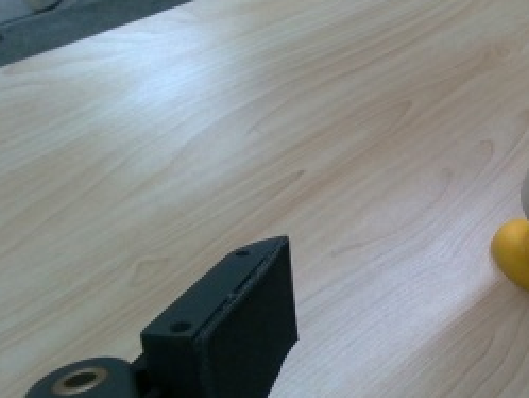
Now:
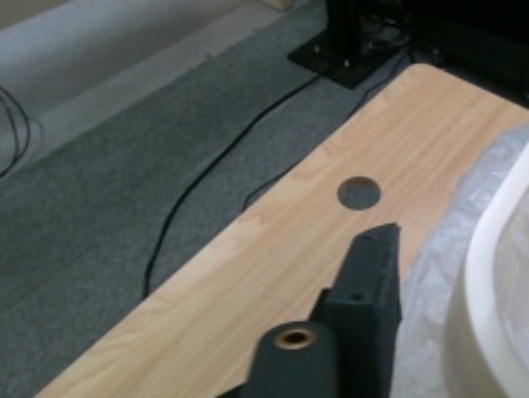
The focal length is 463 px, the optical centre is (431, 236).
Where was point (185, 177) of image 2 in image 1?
hidden
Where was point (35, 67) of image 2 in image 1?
out of view
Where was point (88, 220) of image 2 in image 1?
hidden
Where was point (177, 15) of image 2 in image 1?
out of view
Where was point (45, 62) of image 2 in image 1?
out of view
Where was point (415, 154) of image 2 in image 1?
out of view
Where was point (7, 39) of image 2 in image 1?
out of view
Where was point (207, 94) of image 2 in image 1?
out of view
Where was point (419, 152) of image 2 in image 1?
out of view
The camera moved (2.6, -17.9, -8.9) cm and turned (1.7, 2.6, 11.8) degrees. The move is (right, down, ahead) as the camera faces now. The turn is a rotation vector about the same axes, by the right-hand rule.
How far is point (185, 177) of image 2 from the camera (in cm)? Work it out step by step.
Match in image 1: hidden, so can't triangulate
Depth ≈ 134.6 cm
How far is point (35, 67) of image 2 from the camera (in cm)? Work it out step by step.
Match in image 1: out of view, so can't triangulate
Depth ≈ 155.6 cm
